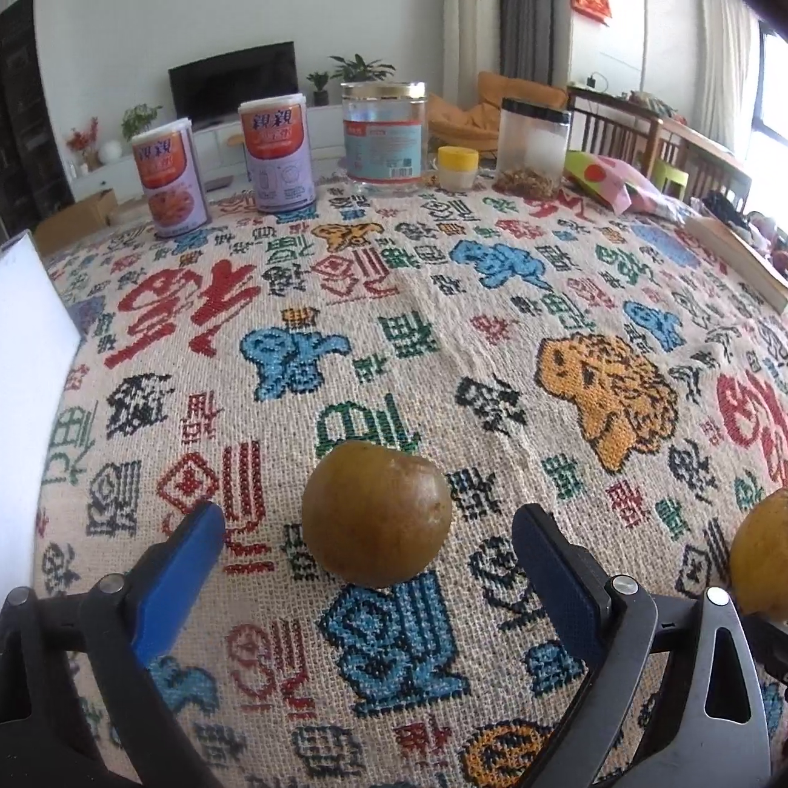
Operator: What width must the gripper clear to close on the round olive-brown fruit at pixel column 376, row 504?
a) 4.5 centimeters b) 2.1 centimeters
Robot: a
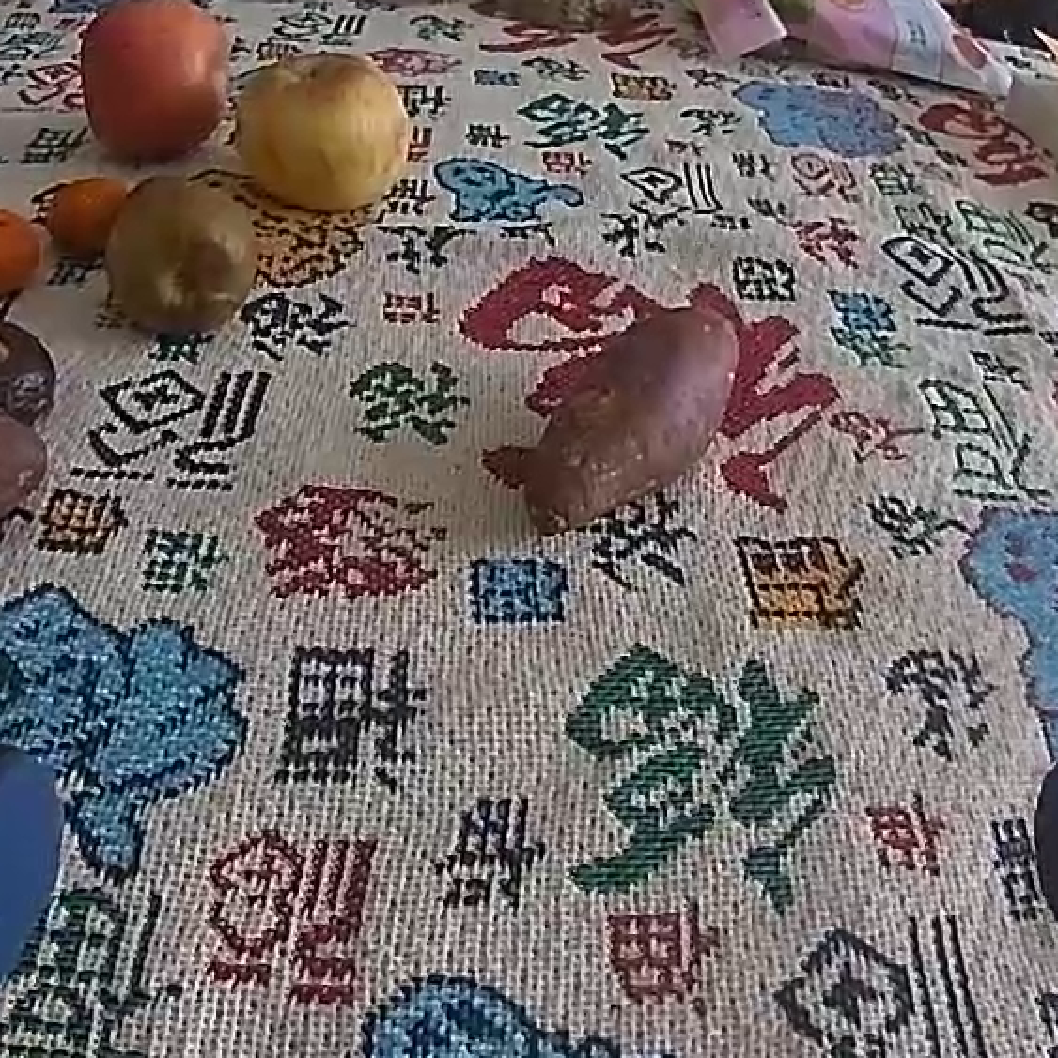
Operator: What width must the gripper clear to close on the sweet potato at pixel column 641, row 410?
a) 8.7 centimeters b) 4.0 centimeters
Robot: b
